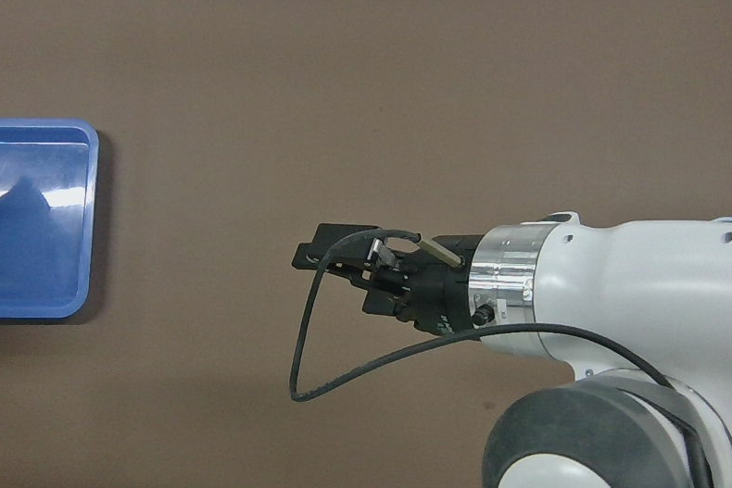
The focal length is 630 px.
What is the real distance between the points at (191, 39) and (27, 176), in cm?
30.0
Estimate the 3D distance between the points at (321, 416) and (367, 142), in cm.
38.2
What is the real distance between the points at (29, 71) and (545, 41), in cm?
74.2
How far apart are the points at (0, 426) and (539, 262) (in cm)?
77.6
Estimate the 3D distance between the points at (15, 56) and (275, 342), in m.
0.555
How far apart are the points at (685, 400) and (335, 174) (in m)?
0.627
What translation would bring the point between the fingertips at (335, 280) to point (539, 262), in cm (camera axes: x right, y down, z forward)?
13.6, -2.5, -17.0
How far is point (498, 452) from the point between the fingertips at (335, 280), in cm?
27.3
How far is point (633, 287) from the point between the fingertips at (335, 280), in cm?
27.8
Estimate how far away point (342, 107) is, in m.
0.910
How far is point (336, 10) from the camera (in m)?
0.933
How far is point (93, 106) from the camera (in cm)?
89.6
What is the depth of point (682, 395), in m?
0.330
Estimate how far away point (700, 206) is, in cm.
89.1
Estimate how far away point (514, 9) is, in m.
0.933
